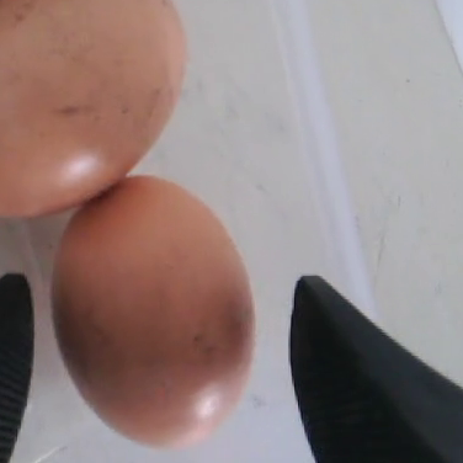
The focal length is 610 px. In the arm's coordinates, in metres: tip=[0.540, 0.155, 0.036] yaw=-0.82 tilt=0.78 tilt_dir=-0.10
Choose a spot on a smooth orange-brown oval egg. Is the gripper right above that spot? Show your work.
Smooth orange-brown oval egg: pixel (152, 310)
Where the gripper would land: (170, 316)
Error right in the picture ≈ -0.010 m
Error up in the picture ≈ 0.002 m
Picture right, in the arm's axes = (cos(yaw), sin(yaw)) = (cos(-0.82), sin(-0.82)) = (0.682, -0.731)
Picture up, in the arm's axes = (-sin(yaw), cos(yaw)) = (0.731, 0.682)
Move = error right × picture right + error up × picture up = -0.010 × (0.682, -0.731) + 0.002 × (0.731, 0.682) = (-0.005, 0.009) m
Goal = tip + move = (0.540, 0.155) + (-0.005, 0.009) = (0.535, 0.164) m
Length of the move = √((-0.005)² + 0.009²) = 0.010 m
Lined up (within 0.02 m)? 0.010 < 0.02, so yes
